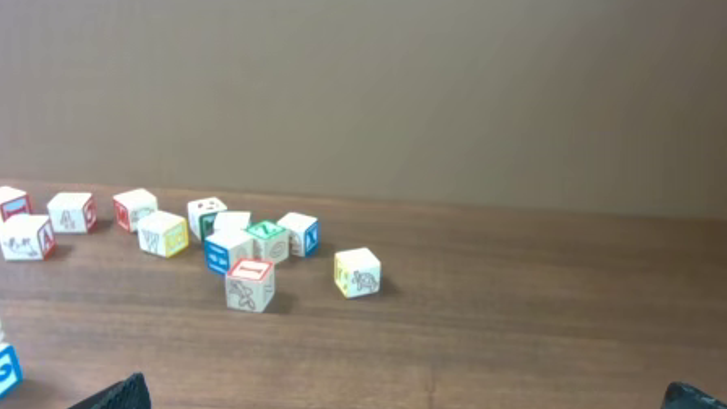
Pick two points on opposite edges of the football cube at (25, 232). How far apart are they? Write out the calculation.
Physical span ≈ 3.9 cm
Edges: (25, 215), (25, 260)
Span in the image = 260 - 215 = 45 px
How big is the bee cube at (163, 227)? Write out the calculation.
Physical span ≈ 4.0 cm
Edges: (163, 211), (163, 255)
Span in the image = 255 - 211 = 44 px
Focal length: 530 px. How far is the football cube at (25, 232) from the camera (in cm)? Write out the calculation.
Depth = focal length * physical span / span in the image = 530 * 3.9 / 45 = 45.9 cm
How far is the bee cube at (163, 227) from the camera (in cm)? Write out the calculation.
Depth = focal length * physical span / span in the image = 530 * 4.0 / 44 = 48.2 cm
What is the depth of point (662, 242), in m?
0.598
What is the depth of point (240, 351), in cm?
37.3
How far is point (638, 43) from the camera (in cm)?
58.3
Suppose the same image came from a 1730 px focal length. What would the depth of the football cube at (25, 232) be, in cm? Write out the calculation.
Depth = focal length * physical span / span in the image = 1730 * 3.9 / 45 = 149.9 cm
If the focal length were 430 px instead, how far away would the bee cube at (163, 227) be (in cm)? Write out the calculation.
Depth = focal length * physical span / span in the image = 430 * 4.0 / 44 = 39.1 cm
